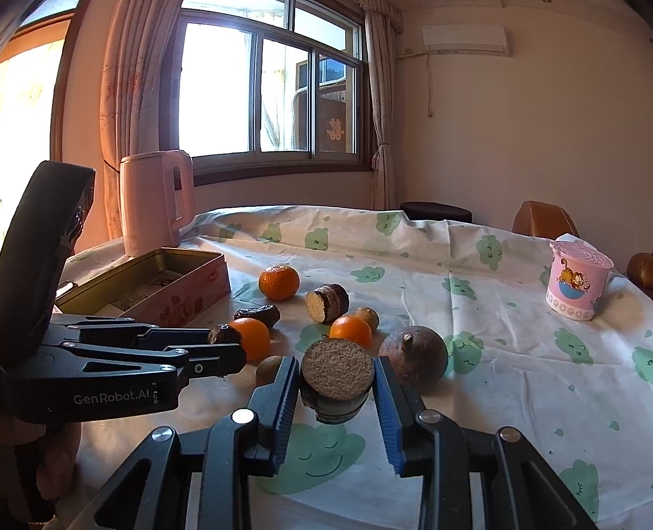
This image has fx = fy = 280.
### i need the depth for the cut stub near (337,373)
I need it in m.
Maybe 0.104 metres.

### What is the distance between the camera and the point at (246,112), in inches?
Approximately 56.6 inches.

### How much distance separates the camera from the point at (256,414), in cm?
About 7.2 centimetres.

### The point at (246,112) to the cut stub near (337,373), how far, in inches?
About 68.0 inches.

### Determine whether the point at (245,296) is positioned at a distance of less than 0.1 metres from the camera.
Nope.

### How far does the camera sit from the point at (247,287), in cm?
Looks like 33.7 centimetres.

